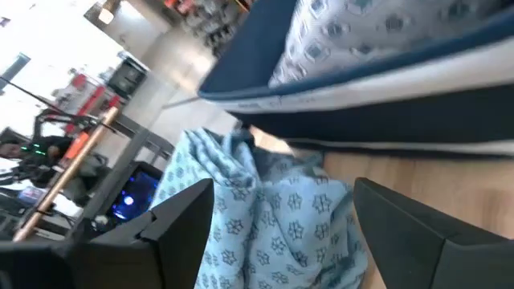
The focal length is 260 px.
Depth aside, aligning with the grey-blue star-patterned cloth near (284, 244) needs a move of 5 mm to the right and 54 mm down.
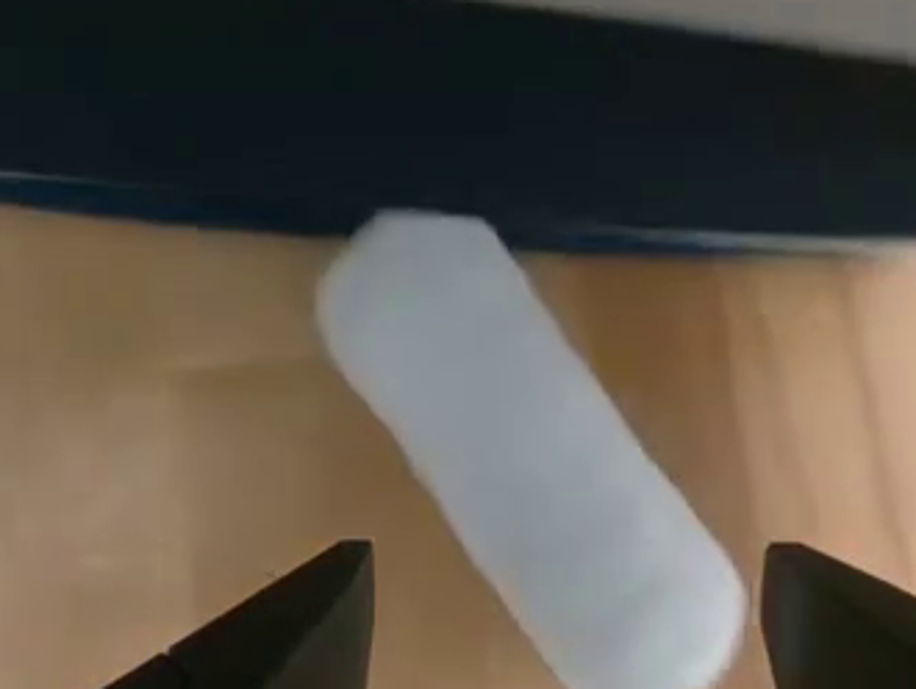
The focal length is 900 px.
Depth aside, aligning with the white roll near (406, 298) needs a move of 25 mm to the left and 25 mm up.
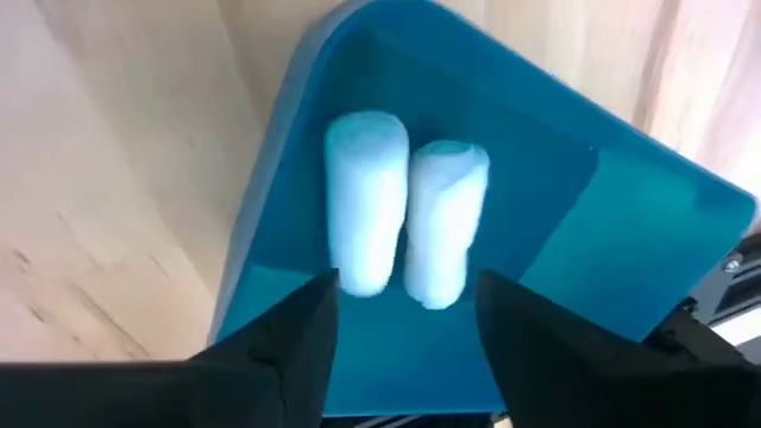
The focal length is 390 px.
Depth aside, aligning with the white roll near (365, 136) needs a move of 14 mm to the left and 37 mm up.
